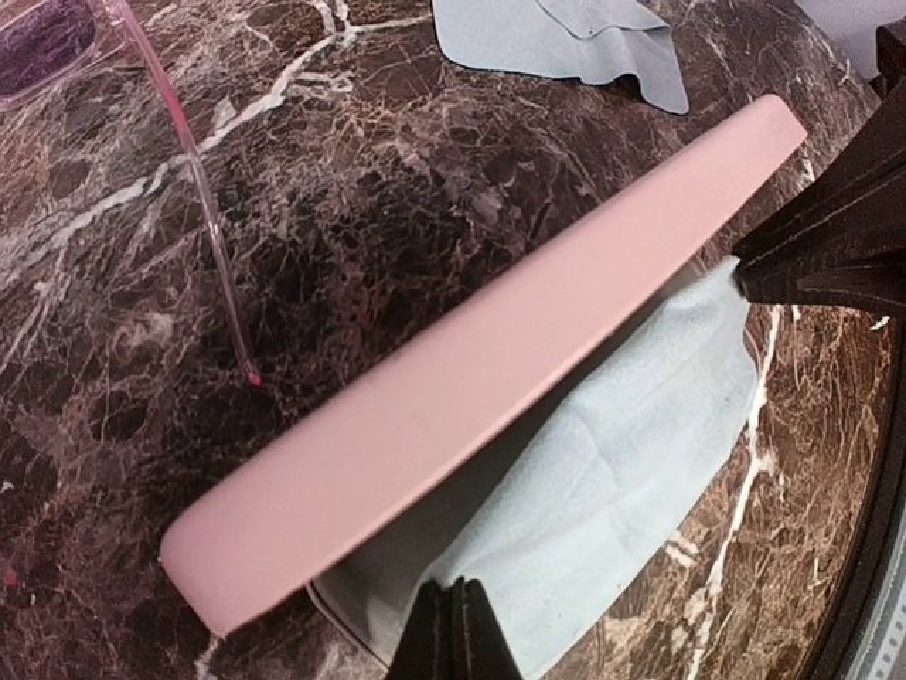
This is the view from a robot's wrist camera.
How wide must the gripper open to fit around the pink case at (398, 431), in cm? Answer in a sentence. The pink case at (398, 431) is approximately 1.5 cm in width.
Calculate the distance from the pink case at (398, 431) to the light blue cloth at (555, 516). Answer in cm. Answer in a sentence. The direct distance between the pink case at (398, 431) and the light blue cloth at (555, 516) works out to 7.7 cm.
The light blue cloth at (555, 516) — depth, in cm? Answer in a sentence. From the viewpoint of this photo, the light blue cloth at (555, 516) is 11.4 cm away.
